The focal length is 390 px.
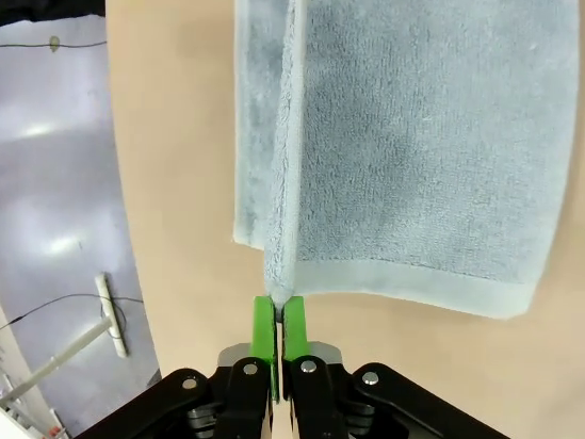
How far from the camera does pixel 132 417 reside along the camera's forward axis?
0.086 metres

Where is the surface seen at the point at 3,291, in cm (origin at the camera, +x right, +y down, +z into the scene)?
(-218.6, 55.1, 232.3)

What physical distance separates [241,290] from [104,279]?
5.659ft

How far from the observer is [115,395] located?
2177 millimetres

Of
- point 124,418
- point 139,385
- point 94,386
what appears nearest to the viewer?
point 124,418

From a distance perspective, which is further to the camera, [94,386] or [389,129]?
[94,386]

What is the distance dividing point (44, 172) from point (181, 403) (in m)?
1.991

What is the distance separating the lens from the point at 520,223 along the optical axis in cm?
17.5

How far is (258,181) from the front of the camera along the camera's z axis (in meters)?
0.223

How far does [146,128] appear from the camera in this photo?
0.789 ft

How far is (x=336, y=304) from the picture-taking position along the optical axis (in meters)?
0.232

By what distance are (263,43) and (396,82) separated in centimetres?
7.4

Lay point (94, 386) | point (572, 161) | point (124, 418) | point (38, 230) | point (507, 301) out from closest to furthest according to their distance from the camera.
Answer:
point (124, 418) → point (572, 161) → point (507, 301) → point (38, 230) → point (94, 386)

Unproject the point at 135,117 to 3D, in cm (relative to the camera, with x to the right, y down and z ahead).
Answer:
(-10.6, -6.9, 24.1)

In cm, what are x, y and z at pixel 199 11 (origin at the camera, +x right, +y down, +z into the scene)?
(-5.3, -12.2, 19.9)

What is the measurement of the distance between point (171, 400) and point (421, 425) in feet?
0.222

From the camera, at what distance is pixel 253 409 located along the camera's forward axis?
91mm

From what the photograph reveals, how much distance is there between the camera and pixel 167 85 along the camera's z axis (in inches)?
8.81

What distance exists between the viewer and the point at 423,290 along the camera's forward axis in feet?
0.669

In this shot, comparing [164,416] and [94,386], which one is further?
[94,386]

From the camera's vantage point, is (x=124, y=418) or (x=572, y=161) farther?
(x=572, y=161)

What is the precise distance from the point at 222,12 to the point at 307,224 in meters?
0.129

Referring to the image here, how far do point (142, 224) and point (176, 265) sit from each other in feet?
0.132
